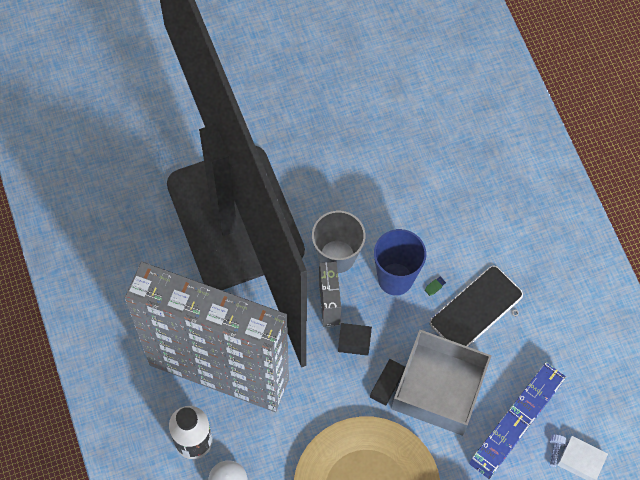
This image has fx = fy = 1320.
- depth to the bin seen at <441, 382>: 2.02 m.
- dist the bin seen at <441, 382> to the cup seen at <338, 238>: 0.28 m.
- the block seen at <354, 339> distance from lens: 2.01 m.
